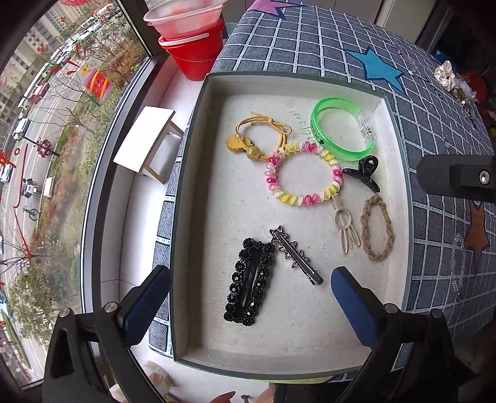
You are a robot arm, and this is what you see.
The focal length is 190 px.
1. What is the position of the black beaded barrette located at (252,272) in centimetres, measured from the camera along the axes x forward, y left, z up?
(16.0, -0.2, -5.2)
